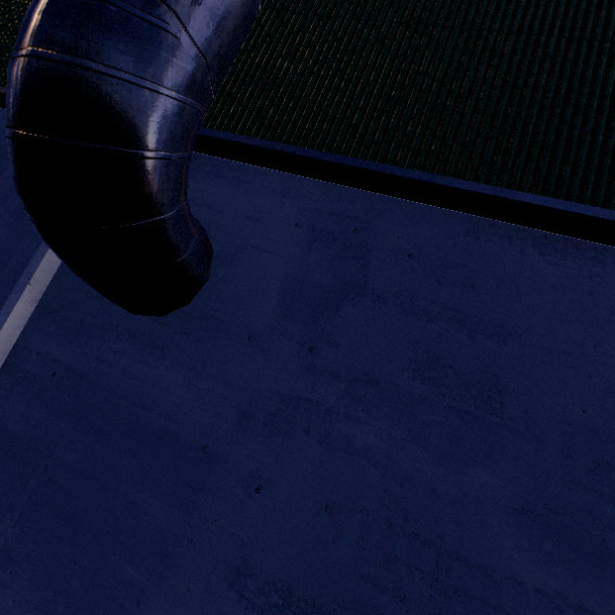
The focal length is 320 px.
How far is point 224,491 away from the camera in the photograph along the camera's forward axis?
2235mm

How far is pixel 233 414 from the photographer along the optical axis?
93.3 inches

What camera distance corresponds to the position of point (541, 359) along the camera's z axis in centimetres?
217

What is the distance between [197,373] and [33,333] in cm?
166

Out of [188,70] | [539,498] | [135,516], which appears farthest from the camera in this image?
[135,516]

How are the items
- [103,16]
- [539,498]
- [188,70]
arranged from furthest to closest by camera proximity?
[539,498] → [188,70] → [103,16]

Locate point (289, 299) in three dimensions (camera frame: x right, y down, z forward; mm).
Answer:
(-144, -67, 2547)

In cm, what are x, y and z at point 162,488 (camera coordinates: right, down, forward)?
(-105, 132, 230)

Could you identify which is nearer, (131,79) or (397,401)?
(131,79)

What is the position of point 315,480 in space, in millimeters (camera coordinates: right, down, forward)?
(53, 1180, 2170)

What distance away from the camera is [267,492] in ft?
7.20

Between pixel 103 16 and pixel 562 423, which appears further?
pixel 562 423

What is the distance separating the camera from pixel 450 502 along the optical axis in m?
2.03

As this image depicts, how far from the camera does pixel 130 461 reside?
7.84ft

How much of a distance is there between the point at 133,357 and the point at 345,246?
77.9 inches

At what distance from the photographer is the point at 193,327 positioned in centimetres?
261

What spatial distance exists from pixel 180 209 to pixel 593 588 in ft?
11.1

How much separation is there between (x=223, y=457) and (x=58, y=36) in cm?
260

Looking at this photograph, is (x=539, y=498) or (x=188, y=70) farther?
(x=539, y=498)

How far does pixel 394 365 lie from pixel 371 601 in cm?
144

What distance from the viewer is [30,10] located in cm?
162

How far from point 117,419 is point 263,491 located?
1.30 meters

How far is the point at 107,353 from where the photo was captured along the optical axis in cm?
266
